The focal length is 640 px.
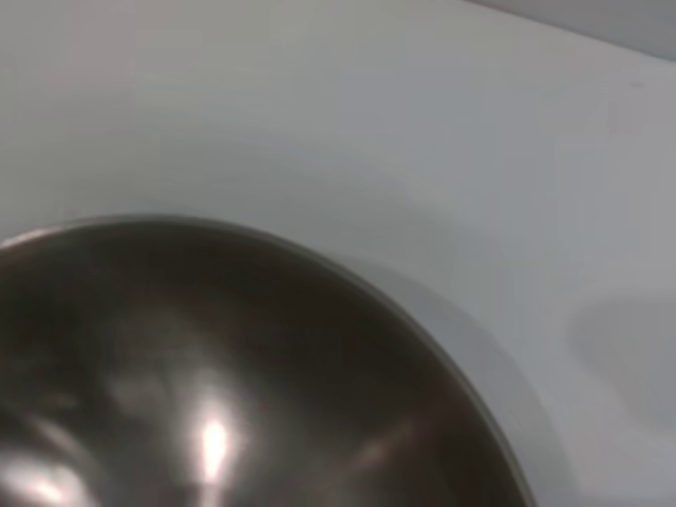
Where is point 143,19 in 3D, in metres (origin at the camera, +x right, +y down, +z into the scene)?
(-0.104, -0.121, 0.331)

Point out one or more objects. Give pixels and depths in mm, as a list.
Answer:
- table [317, 105]: 313 mm

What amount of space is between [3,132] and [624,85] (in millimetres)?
300

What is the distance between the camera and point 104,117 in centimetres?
30.6

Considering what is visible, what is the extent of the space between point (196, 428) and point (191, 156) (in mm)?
123

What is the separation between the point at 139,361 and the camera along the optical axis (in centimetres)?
26.0

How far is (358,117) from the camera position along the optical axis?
31.1 cm

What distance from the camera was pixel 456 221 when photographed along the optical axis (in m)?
0.289

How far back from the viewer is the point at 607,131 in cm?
30.9

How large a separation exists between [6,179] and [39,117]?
0.035 meters

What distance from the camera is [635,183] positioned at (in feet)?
0.978

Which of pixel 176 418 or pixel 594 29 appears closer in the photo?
pixel 176 418

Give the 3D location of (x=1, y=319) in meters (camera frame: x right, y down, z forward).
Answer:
(-0.134, 0.025, 0.252)

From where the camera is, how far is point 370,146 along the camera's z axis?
305 millimetres

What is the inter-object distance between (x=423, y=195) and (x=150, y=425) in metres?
0.152

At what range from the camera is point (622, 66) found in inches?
12.87
